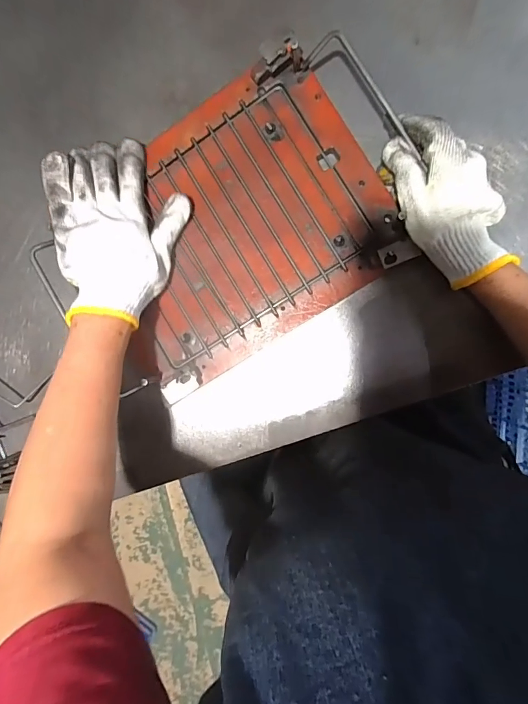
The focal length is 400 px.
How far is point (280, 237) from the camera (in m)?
0.39
